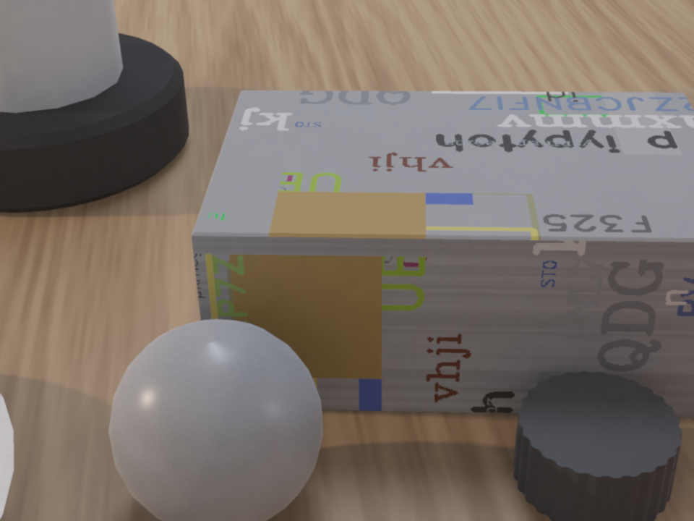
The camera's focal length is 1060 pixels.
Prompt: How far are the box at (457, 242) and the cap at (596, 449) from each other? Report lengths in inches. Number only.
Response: 2.7

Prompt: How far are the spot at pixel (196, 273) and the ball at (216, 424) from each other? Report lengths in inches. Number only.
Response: 2.5

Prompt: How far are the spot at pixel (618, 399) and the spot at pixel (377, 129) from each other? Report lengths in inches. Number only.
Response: 4.7

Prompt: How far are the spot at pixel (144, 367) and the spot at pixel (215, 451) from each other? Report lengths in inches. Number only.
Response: 1.2

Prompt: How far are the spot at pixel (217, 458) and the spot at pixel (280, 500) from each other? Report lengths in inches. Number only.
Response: 1.0

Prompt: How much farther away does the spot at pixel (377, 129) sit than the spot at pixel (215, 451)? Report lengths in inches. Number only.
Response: 3.9

